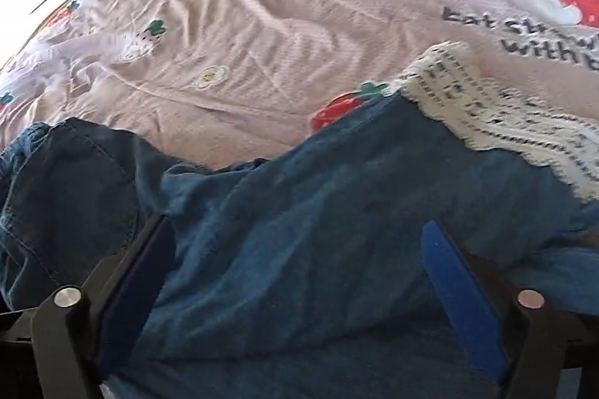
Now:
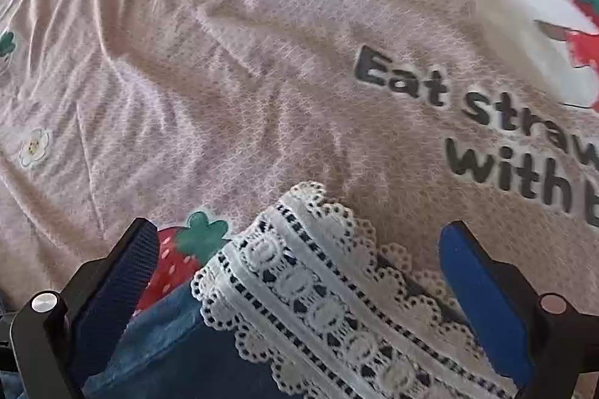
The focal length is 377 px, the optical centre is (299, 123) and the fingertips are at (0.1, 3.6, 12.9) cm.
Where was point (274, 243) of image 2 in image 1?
[431, 58]
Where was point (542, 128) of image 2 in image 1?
[551, 31]
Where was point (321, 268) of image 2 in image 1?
[458, 74]
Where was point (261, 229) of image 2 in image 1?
[421, 58]
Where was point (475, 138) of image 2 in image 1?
[515, 39]
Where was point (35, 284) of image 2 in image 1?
[225, 147]
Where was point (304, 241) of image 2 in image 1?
[448, 58]
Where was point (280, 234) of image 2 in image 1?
[433, 56]
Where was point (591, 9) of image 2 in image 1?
out of view
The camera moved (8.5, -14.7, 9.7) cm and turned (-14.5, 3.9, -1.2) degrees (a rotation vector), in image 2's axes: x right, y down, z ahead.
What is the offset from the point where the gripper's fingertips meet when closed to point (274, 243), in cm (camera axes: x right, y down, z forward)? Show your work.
Match in image 1: (431, 58)
Lens distortion: small
Corrected for the turn = (431, 58) rotated by (14.5, -3.9, 1.2) degrees = (414, -42)
Parallax in y = -42 − 243 = -285 px
Pixels from centre = -42 − 123 = -165 px
Depth = (focal length × move down − pixels from centre × move ahead) ÷ parallax = (377 × (-14.7) − (-165) × 9.7) ÷ (-285) = (-5541.9 − (-1600.5)) ÷ (-285) = -3941.4 ÷ (-285) = 13.8 cm
Right of the camera = (x − centre x) × depth ÷ focal length = (274 − 299) × 13.8 ÷ 377 = -0.9 cm
Down from the camera = (y − centre y) × depth ÷ focal length = (243 − 123) × 13.8 ÷ 377 = 4.4 cm
Offset = (right, down, depth) − fingertips = (-0.9, 4.4, 13.8) − (0.1, 3.6, 12.9) = (-1.0, 0.8, 0.9) cm
If I closed now, would that point be between the fingertips? maybe
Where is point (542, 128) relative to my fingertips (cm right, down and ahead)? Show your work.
Match in image 1: (551, 31)
Lens distortion: too large to triangulate
Depth ≈ 16.2 cm
Right of the camera ≈ 12.3 cm
Down from the camera ≈ 0.2 cm
Offset = (right, down, depth) − fingertips = (12.3, 0.2, 16.2) − (0.1, 3.6, 12.9) = (12.2, -3.4, 3.3) cm
If I closed now, would that point be between the fingertips? no
